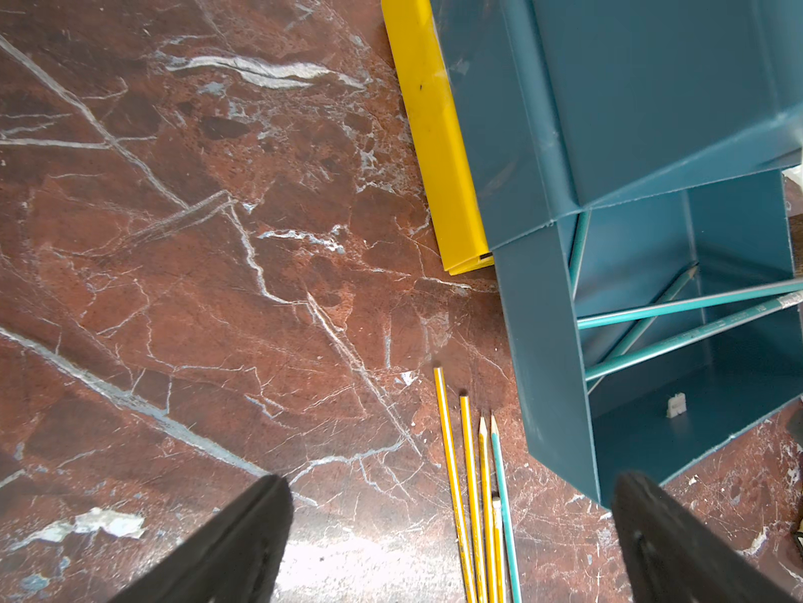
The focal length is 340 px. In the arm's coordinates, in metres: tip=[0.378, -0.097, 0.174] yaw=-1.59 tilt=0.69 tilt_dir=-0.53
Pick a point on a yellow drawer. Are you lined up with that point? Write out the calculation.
Yellow drawer: pixel (435, 136)
Where the gripper would land if lowered vertically: (366, 401)
Error right in the image ≈ 0.030 m
Error up in the image ≈ 0.163 m
Image right, in the arm's axes = (cos(yaw), sin(yaw)) = (cos(-1.59), sin(-1.59)) = (-0.019, -1.000)
Image up, in the arm's axes = (-sin(yaw), cos(yaw)) = (1.000, -0.019)
Move = error right × image right + error up × image up = 0.030 × (-0.019, -1.000) + 0.163 × (1.000, -0.019) = (0.162, -0.033) m
Goal = tip + move = (0.378, -0.097) + (0.162, -0.033) = (0.540, -0.130) m
Length of the move = √(0.162² + (-0.033)²) = 0.165 m
Lined up (within 0.02 m)? 0.165 ≥ 0.02, so no
